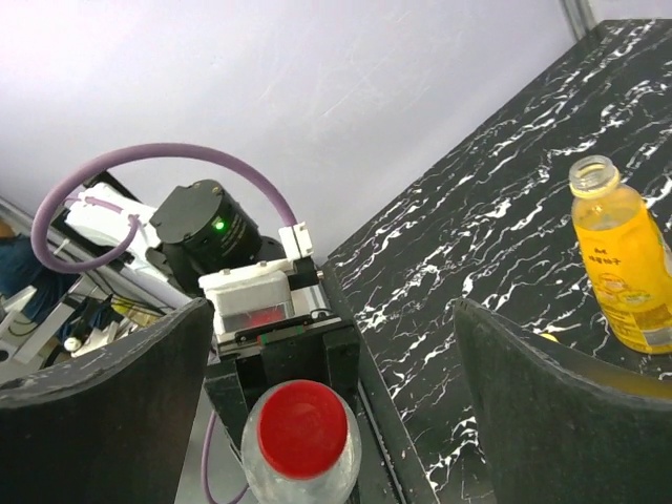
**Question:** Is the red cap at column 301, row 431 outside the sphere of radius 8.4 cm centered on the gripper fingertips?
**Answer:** no

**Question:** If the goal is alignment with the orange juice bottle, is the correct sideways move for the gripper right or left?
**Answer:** right

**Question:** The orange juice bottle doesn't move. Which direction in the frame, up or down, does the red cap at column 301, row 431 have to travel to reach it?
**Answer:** up

